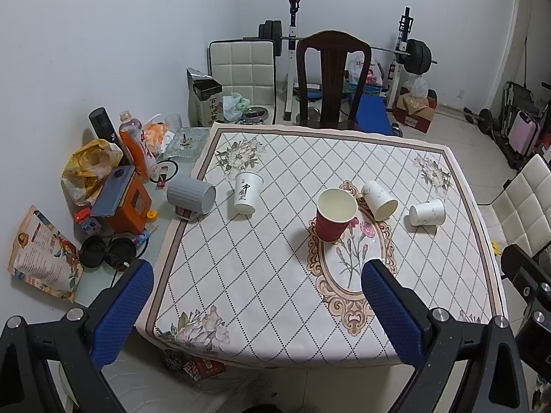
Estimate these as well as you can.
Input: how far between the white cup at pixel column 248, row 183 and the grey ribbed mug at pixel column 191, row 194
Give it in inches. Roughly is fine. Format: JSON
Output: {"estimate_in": 5}
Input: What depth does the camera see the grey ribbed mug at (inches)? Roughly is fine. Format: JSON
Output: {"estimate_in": 23}
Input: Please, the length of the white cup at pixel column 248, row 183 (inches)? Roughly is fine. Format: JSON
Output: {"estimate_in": 4}
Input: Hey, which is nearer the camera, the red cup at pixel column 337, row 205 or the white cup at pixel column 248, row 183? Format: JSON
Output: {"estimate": "red cup"}
